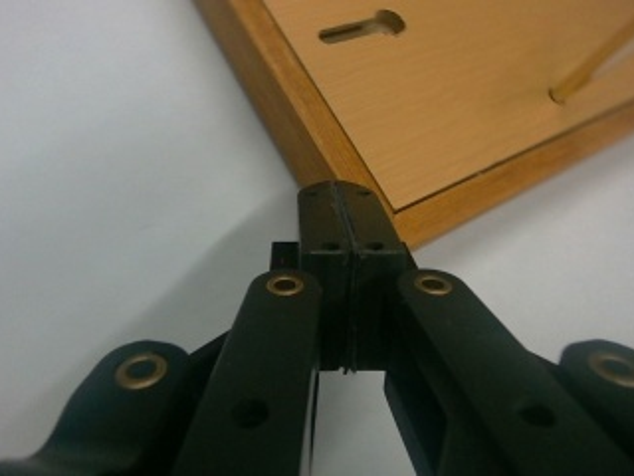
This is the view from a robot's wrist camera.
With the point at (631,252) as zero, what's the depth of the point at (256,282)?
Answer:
-0.077 meters
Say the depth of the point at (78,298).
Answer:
0.096 meters
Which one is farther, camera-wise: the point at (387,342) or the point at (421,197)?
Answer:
The point at (421,197)
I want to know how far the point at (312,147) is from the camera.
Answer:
0.103 meters
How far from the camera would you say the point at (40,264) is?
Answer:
0.096 meters
